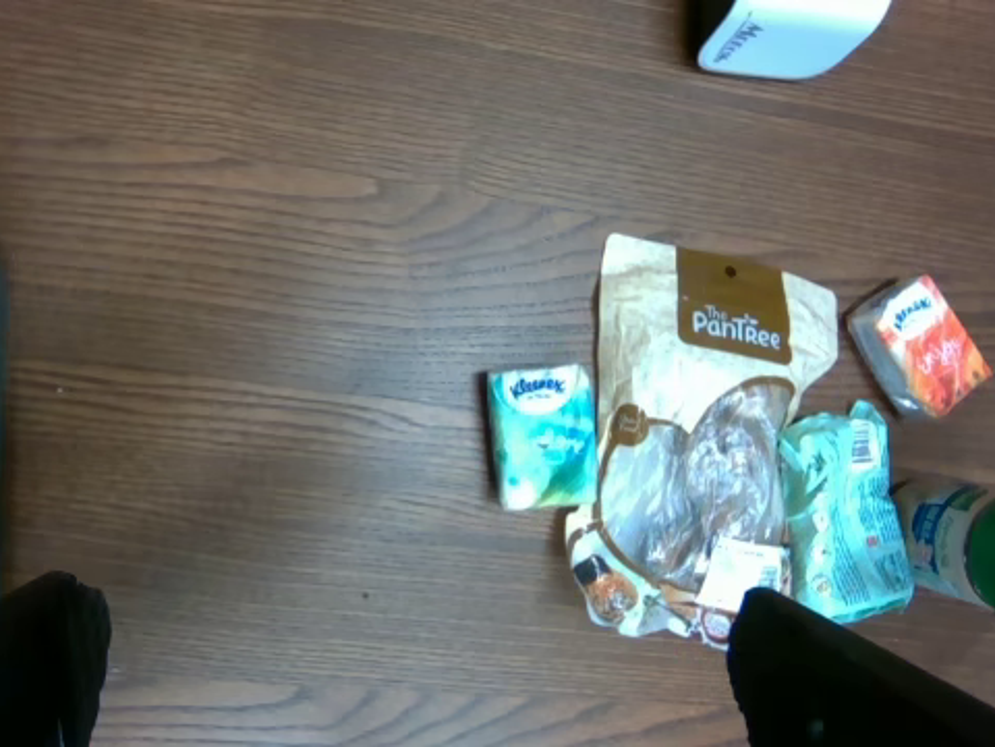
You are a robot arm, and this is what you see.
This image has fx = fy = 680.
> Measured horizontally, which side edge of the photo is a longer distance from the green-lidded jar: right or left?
left
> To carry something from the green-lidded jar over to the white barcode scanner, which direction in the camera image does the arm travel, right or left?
left
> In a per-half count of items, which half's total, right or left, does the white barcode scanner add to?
right
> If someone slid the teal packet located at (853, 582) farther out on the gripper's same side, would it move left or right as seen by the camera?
right
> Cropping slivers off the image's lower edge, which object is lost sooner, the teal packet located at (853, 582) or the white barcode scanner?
the teal packet
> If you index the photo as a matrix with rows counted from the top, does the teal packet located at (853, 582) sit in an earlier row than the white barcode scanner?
no
